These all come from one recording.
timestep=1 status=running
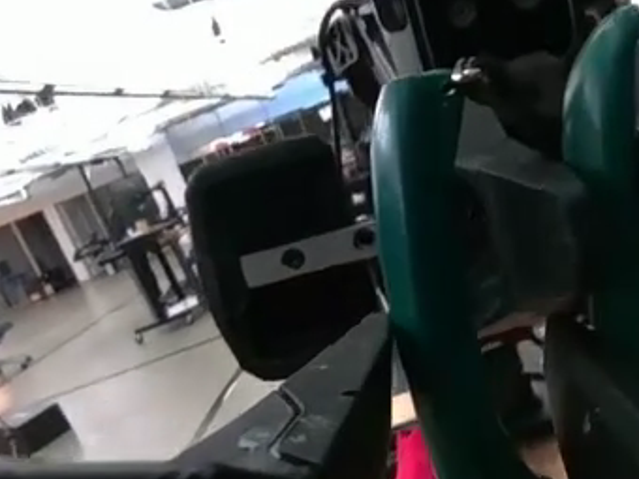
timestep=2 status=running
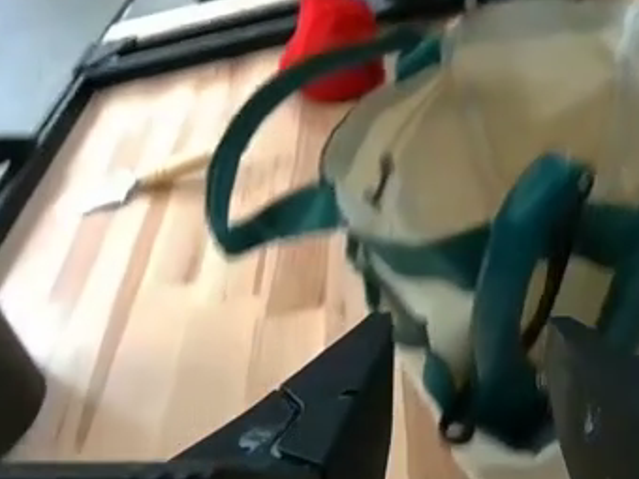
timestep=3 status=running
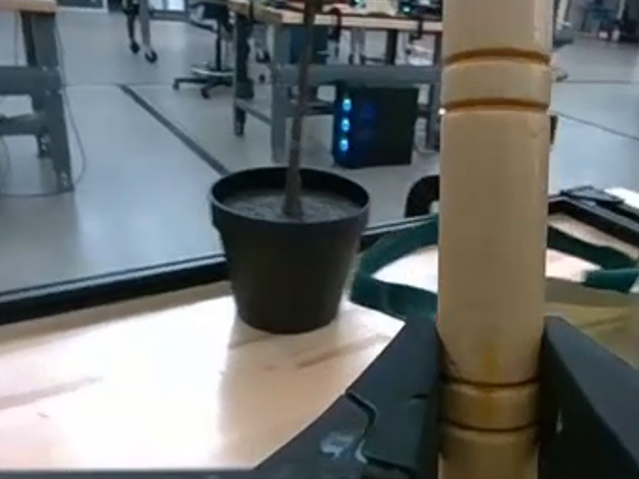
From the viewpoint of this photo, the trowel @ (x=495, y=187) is 3.5 inches away.
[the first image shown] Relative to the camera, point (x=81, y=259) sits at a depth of 220.1 inches.
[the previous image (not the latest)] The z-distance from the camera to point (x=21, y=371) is 15.1 inches.
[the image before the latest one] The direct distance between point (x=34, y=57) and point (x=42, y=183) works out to 136.5 inches.
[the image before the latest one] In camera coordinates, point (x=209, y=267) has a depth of 17.4 inches.
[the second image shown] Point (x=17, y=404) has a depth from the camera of 14.9 inches.
